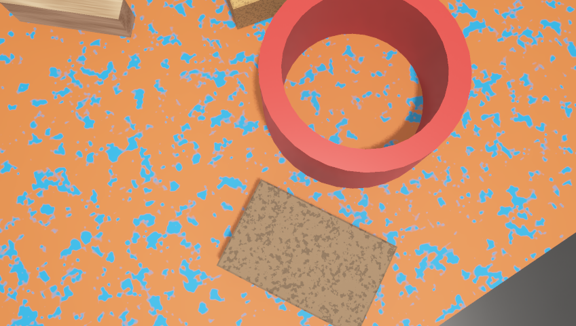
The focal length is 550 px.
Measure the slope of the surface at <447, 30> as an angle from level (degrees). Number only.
0
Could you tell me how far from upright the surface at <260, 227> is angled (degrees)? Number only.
90
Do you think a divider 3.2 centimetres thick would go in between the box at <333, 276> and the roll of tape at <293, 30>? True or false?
False.
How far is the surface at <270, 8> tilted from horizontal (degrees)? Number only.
90
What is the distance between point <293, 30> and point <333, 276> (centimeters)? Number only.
11.5
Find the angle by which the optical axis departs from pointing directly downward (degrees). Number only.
11
